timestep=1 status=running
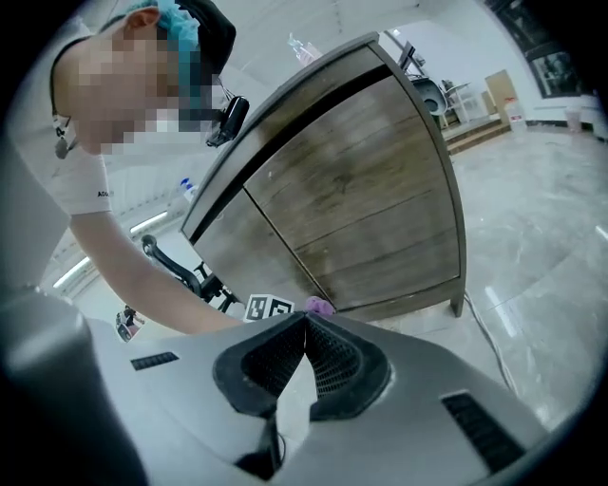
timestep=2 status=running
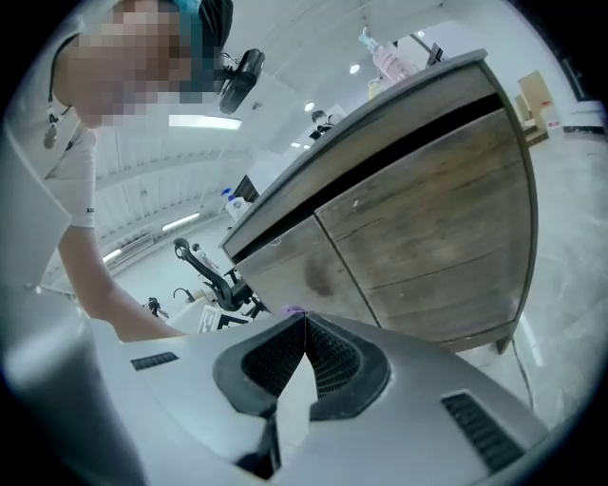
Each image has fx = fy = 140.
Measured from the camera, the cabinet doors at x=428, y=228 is 18.2cm away.
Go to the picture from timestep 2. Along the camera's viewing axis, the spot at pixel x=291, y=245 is 32.6cm out.
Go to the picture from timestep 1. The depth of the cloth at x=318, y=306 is 37.3cm.
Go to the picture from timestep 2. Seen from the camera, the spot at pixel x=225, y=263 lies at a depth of 458.8cm.
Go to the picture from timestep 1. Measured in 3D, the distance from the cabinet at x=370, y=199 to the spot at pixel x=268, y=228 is 23.3cm.
